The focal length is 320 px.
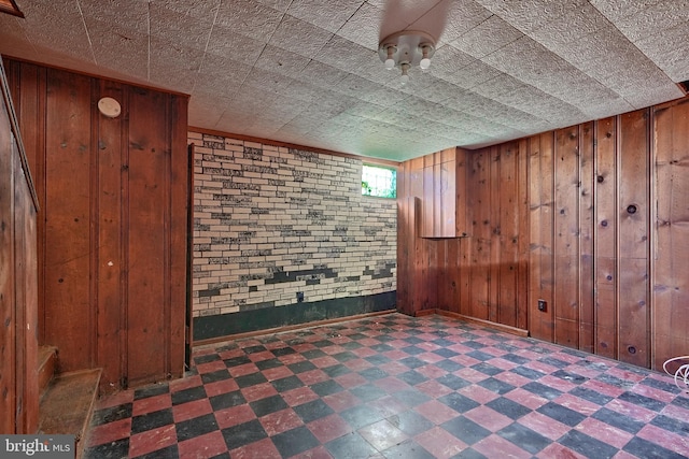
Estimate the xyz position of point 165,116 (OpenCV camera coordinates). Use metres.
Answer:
(-1.61, -1.02, 2.89)

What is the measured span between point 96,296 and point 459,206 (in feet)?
14.4

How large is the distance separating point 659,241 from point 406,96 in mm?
2823

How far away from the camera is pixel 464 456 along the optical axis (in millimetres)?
1925

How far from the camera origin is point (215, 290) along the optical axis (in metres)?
3.89

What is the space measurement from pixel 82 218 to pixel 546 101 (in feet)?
13.7

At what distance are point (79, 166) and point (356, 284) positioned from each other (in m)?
3.67

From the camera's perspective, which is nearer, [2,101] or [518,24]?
[2,101]

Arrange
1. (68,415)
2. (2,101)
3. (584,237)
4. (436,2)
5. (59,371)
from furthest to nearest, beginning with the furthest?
(584,237), (59,371), (68,415), (436,2), (2,101)

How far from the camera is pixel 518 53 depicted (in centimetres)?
221

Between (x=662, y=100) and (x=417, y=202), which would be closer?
(x=662, y=100)

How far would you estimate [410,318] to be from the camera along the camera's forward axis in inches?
200

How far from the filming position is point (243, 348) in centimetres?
368

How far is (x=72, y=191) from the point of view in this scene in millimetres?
2562

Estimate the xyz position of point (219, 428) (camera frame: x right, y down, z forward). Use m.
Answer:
(-0.85, 1.35, 2.18)

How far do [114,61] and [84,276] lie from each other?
168 cm

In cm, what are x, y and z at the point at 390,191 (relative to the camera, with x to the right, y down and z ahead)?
(80, -66, 559)

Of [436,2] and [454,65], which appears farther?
[454,65]

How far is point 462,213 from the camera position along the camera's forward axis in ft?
15.8

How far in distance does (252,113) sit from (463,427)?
334 cm

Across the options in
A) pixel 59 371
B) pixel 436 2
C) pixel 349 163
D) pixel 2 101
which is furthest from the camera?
pixel 349 163

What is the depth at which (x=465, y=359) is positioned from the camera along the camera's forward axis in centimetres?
342

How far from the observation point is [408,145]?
14.8 ft
